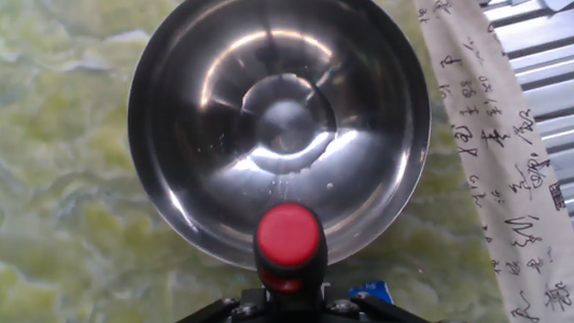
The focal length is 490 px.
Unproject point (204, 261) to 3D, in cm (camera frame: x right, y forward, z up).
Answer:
(-9.9, 58.7, -11.9)

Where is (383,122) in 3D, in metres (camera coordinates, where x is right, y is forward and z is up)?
(0.099, 0.493, 0.040)

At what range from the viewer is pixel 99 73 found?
1.919ft

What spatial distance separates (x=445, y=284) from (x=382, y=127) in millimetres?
215

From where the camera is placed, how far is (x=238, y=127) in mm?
552

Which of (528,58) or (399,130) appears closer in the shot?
(399,130)

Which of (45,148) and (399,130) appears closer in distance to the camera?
(399,130)

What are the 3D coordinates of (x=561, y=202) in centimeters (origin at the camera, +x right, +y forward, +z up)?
(32.1, 56.1, -4.8)

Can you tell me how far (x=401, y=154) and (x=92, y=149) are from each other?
1.189ft

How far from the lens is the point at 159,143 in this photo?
0.471m

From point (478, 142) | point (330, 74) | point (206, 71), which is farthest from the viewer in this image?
point (478, 142)

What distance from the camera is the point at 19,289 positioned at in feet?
1.961

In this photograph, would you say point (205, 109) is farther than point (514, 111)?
No

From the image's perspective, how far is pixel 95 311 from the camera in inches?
23.47

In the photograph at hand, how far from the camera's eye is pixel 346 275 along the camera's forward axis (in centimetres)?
57.7

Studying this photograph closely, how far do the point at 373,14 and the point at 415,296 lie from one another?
0.331m

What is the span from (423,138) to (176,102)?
237 millimetres

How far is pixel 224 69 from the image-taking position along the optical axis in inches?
18.96

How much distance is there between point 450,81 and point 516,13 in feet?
0.359

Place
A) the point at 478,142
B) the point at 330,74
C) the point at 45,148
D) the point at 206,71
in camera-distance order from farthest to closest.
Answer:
the point at 45,148 → the point at 478,142 → the point at 330,74 → the point at 206,71

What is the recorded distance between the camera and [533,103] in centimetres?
56.2

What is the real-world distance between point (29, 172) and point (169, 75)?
255mm

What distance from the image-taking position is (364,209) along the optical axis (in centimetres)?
48.3
